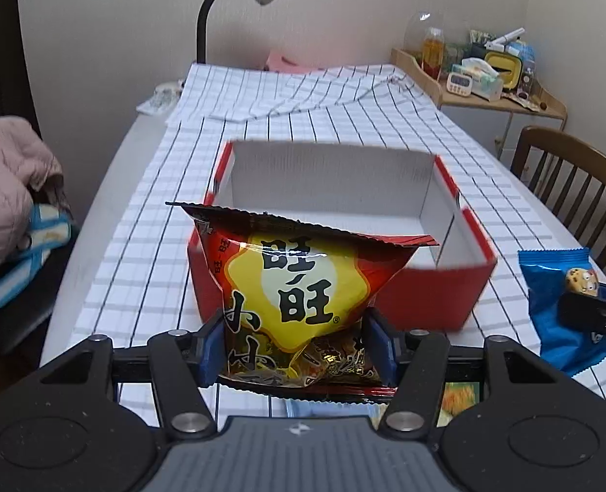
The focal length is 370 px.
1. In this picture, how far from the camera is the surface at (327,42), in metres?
1.056 metres, roughly.
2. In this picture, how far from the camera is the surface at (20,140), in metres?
0.785 metres, roughly.
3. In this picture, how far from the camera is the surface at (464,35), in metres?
1.078 metres, roughly.
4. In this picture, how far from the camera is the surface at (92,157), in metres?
1.130 metres, roughly.
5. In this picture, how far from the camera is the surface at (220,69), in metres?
0.896 metres, roughly.
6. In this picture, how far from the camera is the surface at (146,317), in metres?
0.366 metres, roughly.
